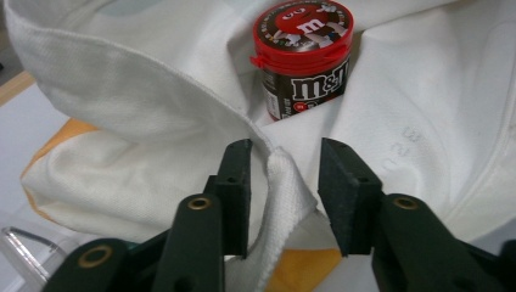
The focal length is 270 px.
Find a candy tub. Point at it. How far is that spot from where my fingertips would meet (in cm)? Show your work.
Where the fingertips would meet: at (280, 163), depth ≈ 11.4 cm
Candy tub: at (302, 55), depth ≈ 15.2 cm
Forward = object depth − fingertip depth = 15.2 − 11.4 = 3.8 cm
Right of the fingertips ≈ 1.6 cm
Down from the fingertips ≈ -6.0 cm
Total distance = √(forward² + right² + down²) = √(3.8² + 1.6² + (-6.0)²) = 7.3 cm
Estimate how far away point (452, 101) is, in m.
0.173
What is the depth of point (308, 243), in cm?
11.8
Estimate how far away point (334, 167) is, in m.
0.090
